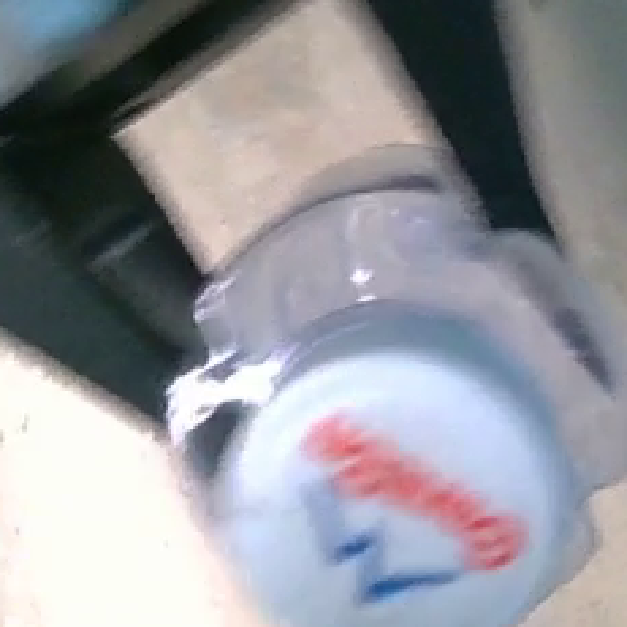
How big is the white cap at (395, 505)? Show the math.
Actual span ≈ 3.1 cm
Endpoints: (280, 621), (516, 385)
Apparent span = √((516 − 280)² + (621 − 385)²) = 334 px
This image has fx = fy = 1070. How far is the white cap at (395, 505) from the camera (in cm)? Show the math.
Distance from the camera = focal length × actual span / apparent span = 1070 × 3.1 / 334 = 9.9 cm
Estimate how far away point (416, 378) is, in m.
0.093
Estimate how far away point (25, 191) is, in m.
0.133
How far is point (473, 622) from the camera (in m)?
0.097
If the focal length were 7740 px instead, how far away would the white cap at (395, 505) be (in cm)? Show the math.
Distance from the camera = focal length × actual span / apparent span = 7740 × 3.1 / 334 = 71.8 cm
